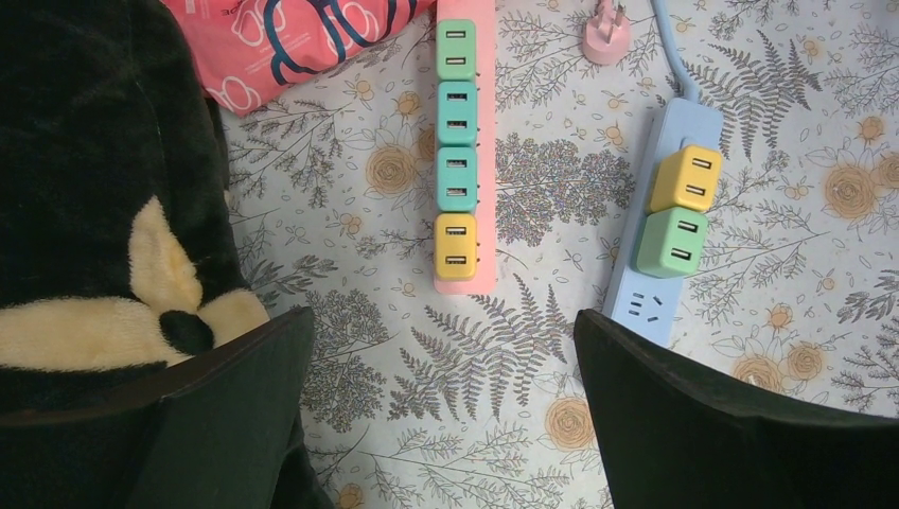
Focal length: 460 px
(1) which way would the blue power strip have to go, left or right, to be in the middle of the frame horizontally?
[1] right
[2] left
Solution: 2
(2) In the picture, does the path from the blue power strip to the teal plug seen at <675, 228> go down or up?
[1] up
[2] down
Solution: 2
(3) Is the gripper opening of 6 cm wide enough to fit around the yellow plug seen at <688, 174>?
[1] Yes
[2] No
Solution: 1
